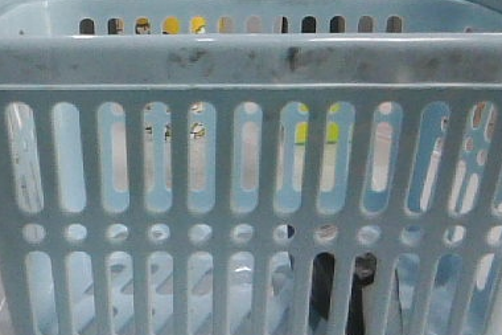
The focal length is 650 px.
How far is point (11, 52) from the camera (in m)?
0.240
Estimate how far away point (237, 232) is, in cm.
29.6
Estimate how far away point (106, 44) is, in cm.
23.9
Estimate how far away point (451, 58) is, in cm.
24.0
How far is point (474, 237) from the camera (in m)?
0.297
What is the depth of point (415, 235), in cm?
29.7
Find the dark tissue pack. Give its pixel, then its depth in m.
(354, 329), 0.326 m
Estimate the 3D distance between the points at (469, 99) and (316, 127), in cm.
6.3
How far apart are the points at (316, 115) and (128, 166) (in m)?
0.082
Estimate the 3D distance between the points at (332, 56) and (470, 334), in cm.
17.3
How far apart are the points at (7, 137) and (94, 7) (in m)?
0.196
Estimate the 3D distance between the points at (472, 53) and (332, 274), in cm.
11.8
